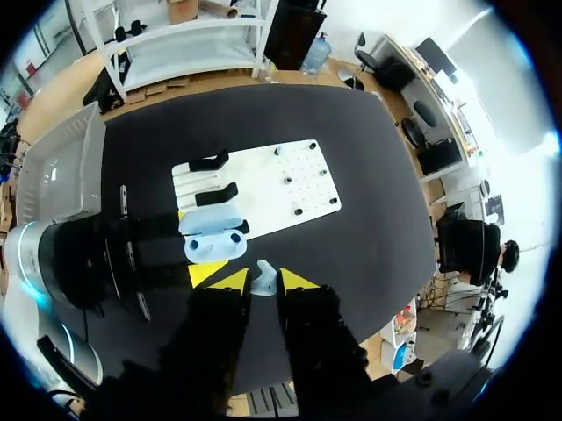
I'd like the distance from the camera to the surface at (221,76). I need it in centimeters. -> 124.3
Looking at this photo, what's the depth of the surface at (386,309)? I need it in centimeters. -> 34.2
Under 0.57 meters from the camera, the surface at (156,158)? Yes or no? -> yes
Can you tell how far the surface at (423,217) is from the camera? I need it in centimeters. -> 43.6
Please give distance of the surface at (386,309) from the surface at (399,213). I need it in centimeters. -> 25.3
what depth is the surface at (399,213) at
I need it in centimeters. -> 40.6
